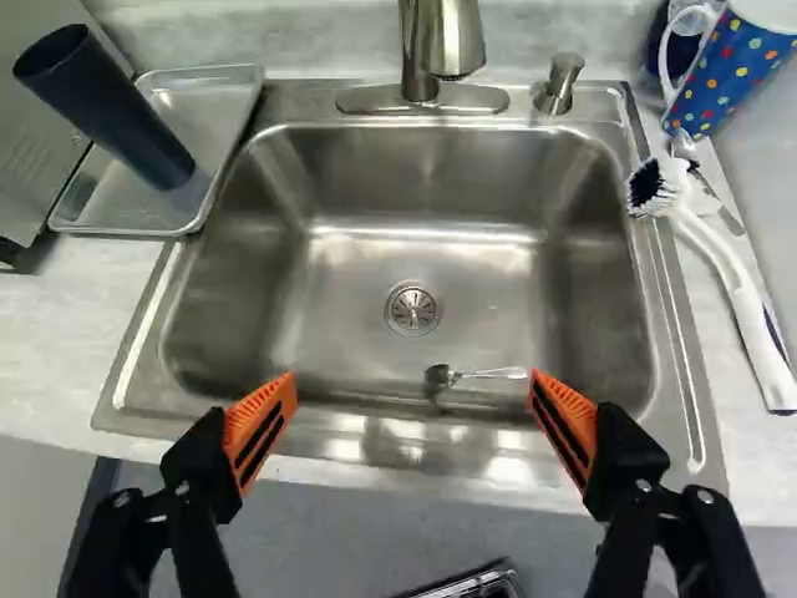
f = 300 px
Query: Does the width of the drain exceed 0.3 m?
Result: No
